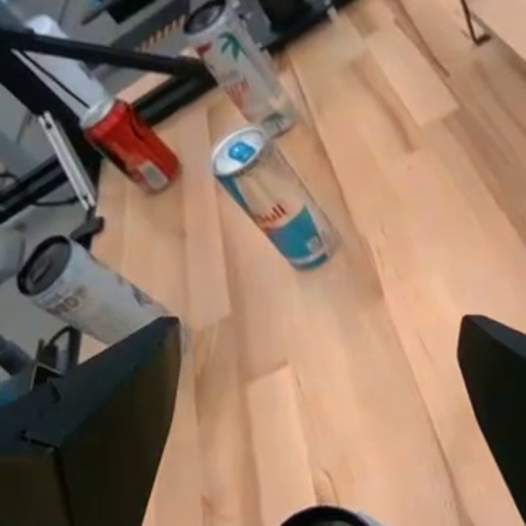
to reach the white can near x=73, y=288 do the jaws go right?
no

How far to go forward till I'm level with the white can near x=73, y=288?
Approximately 10.2 inches.

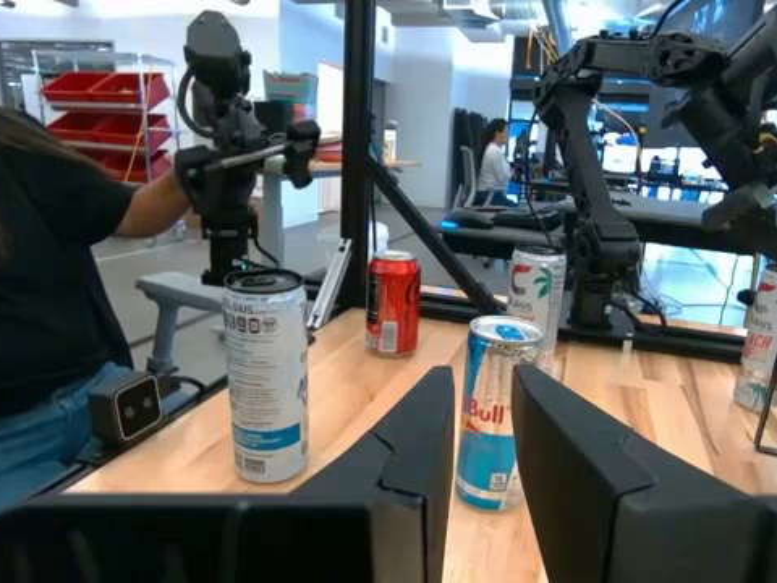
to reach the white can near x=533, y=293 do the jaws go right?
yes

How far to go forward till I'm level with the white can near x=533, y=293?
Approximately 16.1 inches.

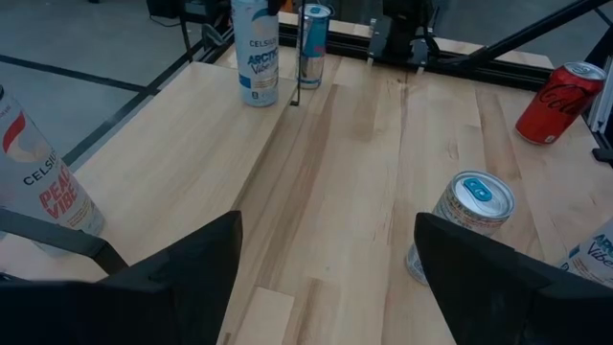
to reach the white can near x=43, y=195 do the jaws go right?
no

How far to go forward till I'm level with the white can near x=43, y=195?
Approximately 5.0 inches.

